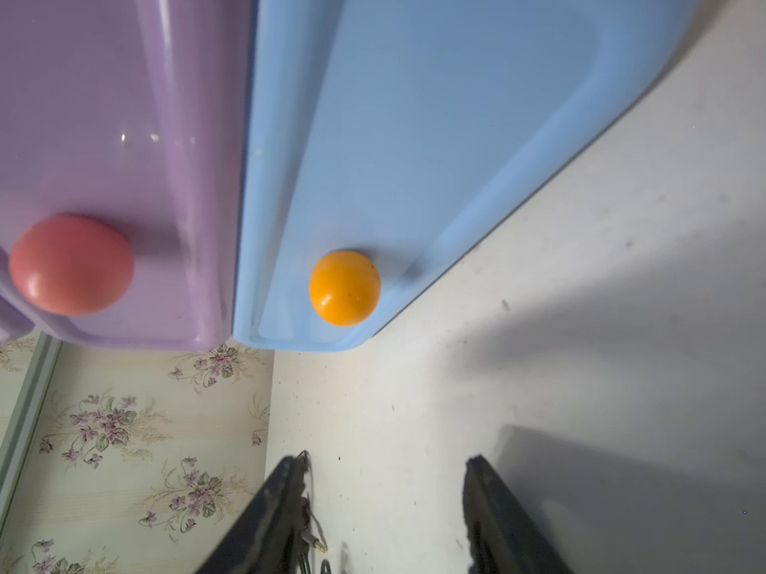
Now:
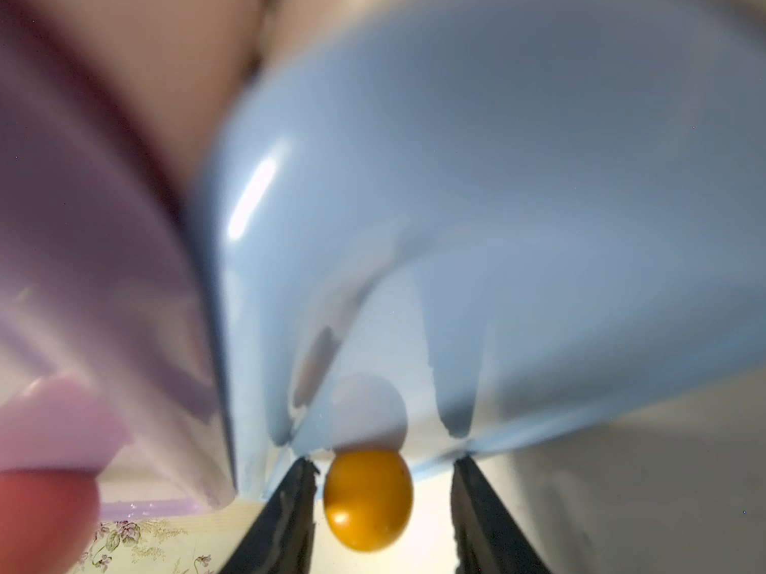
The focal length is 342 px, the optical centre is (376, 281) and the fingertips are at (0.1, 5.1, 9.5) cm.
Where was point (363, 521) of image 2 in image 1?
[341, 293]
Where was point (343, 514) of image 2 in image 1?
[326, 296]
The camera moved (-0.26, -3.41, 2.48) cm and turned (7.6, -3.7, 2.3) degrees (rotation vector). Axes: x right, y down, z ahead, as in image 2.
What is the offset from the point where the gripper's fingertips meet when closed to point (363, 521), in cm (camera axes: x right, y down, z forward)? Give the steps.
Same point in image 1: (341, 293)
Lens distortion: small, but non-square pixels can throw off triangulation
Depth ≈ 8.8 cm
Right of the camera ≈ -0.3 cm
Down from the camera ≈ 5.8 cm
From the fingertips = (right, down, depth) - fingertips = (-0.3, 5.8, 8.8) - (0.1, 5.1, 9.5) = (-0.4, 0.7, -0.7) cm
Between the fingers? yes
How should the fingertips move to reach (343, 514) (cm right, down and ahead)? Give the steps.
Same point in image 1: (326, 296)
Lens distortion: small, but non-square pixels can throw off triangulation
Depth ≈ 9.0 cm
Right of the camera ≈ -0.9 cm
Down from the camera ≈ 5.7 cm
From the fingertips = (right, down, depth) - fingertips = (-0.9, 5.7, 9.0) - (0.1, 5.1, 9.5) = (-1.0, 0.6, -0.5) cm
Between the fingers? yes
